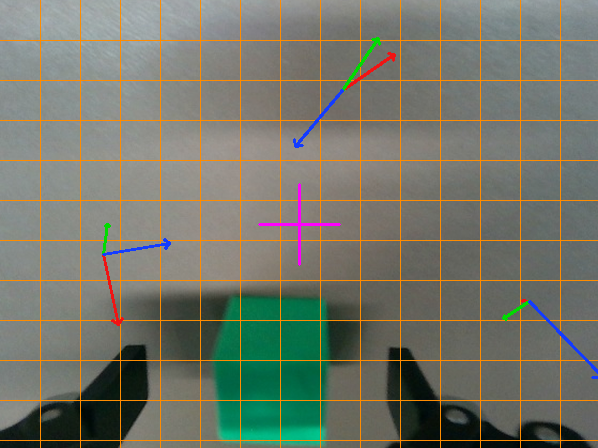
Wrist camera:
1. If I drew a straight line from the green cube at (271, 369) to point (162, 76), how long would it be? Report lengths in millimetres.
Roughly 96 millimeters.
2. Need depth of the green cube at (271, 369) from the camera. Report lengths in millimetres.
Depth: 123 millimeters.
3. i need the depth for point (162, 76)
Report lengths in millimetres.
128 millimeters or so.
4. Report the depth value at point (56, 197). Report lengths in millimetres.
That's 141 millimeters.
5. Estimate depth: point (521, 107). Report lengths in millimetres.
I'd say 131 millimeters.
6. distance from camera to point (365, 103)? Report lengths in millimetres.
About 131 millimeters from the camera.
